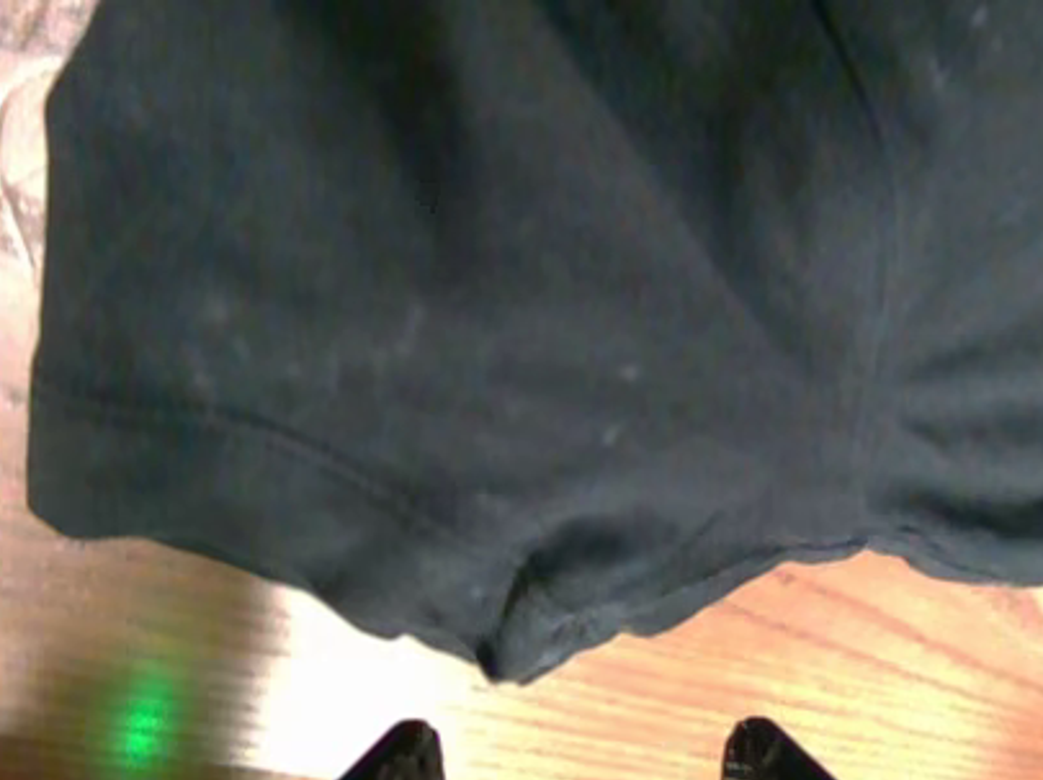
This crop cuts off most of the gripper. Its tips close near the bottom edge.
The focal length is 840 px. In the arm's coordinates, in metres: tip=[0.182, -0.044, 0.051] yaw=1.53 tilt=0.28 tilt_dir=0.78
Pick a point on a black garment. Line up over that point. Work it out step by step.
Black garment: pixel (583, 307)
Where the gripper would land: (504, 434)
Offset right in the picture: about 0.014 m
Offset up in the picture: about 0.024 m
Picture right, in the arm's axes = (cos(yaw), sin(yaw)) = (cos(1.53), sin(1.53)) = (0.041, 0.999)
Picture up, in the arm's axes = (-sin(yaw), cos(yaw)) = (-0.999, 0.041)
Move = offset right * picture right + offset up * picture up = 0.014 * (0.041, 0.999) + 0.024 * (-0.999, 0.041) = (-0.023, 0.015) m
Target = tip + move = (0.182, -0.044) + (-0.023, 0.015) = (0.159, -0.029) m
Length of the move = sqrt((-0.023)^2 + 0.015^2) = 0.027 m
Lined up before moving (within 0.02 m)? 0.027 >= 0.02, so no
